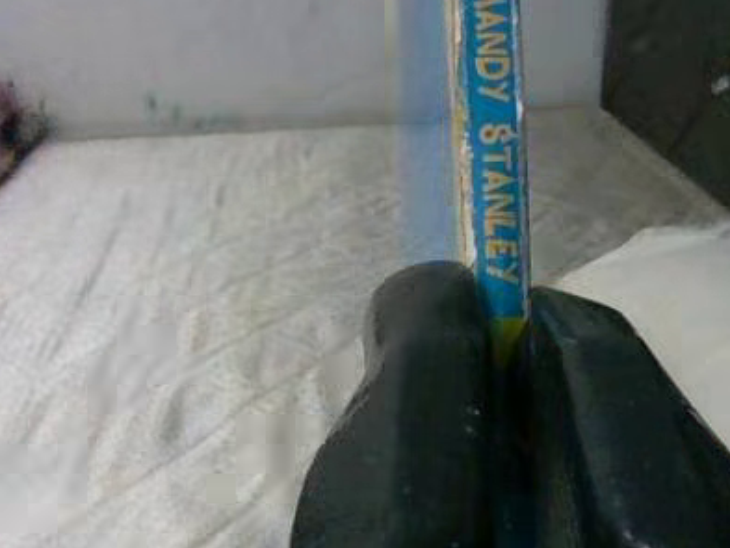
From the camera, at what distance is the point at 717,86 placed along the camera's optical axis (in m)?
1.000

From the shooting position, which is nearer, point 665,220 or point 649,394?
point 649,394

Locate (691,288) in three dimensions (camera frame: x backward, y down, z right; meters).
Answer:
(-0.629, 0.013, 0.286)

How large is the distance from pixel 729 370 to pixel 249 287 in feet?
1.842

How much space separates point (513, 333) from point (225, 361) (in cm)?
72.2

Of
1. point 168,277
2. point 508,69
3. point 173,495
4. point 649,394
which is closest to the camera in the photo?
point 649,394

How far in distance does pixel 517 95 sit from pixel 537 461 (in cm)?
4.3

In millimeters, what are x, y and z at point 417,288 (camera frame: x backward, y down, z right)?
(-87, 2, 6)

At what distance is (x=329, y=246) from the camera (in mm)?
995

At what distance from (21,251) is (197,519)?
568 mm

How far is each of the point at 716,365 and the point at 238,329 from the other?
0.498 metres

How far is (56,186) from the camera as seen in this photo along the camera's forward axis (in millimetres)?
1221

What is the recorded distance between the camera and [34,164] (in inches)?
51.42

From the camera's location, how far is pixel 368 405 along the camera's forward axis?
2.75 inches

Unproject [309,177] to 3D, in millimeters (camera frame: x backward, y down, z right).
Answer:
(-1209, -155, -87)

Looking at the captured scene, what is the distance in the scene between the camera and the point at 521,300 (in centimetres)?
8.9

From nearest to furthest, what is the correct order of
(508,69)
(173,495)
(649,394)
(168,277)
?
(649,394) < (508,69) < (173,495) < (168,277)

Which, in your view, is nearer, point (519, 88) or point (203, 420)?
point (519, 88)

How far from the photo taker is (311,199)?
1128 mm

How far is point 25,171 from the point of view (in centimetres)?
128.2

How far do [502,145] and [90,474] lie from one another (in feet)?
2.132

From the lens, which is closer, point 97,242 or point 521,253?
point 521,253

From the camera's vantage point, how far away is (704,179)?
106.0cm
